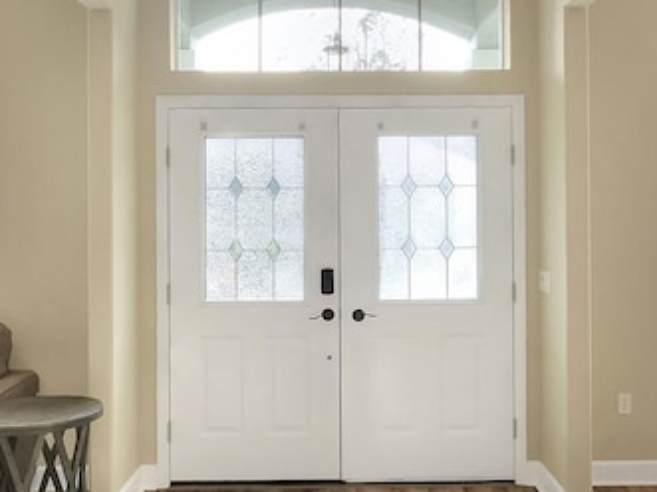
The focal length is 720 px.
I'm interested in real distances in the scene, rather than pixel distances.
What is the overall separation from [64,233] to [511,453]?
282cm

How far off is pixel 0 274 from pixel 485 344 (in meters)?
2.78

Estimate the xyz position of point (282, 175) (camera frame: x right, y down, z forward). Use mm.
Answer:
(-259, -405, 4107)

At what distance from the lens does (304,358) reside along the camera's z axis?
413 cm

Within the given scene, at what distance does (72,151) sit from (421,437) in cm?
257

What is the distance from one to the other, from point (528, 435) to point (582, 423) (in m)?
0.51

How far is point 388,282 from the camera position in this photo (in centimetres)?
413

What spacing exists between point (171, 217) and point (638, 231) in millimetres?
2675

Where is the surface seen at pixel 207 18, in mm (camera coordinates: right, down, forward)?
(-701, -1320, 4133)

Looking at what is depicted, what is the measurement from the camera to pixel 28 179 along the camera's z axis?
4.15m

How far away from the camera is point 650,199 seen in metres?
4.15

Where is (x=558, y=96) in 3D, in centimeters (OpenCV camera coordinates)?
(119, -78, 371)

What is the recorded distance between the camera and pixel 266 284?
13.6 ft

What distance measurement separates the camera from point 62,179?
4152 mm

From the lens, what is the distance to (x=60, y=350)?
165 inches

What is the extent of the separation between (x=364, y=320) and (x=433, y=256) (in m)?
0.53

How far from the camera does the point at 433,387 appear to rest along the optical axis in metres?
4.14

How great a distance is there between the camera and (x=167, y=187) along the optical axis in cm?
409
